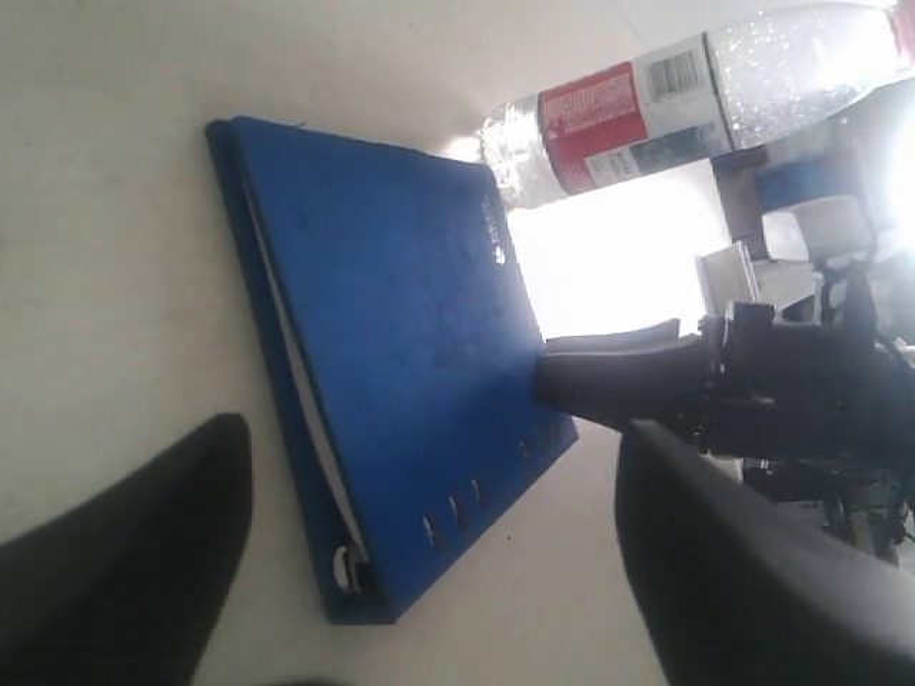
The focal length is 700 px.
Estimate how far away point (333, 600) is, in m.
0.19
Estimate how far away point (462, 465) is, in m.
0.24
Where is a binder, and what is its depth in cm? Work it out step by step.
Pixel: (402, 343)
Endpoints: (355, 140), (458, 557)
Size in pixels = sqrt((458 - 355)**2 + (557 - 140)**2) = 430 px
Physical size ~ 14.1 cm
Depth = focal length * physical size / size in pixels = 700 * 14.1 / 430 = 23.0 cm
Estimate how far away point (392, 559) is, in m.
0.20
